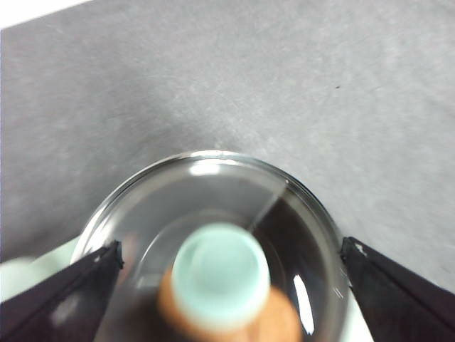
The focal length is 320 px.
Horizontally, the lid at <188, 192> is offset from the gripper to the left.
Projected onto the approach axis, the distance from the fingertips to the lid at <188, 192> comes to 88 millimetres.
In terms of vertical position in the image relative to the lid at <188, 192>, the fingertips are further down.
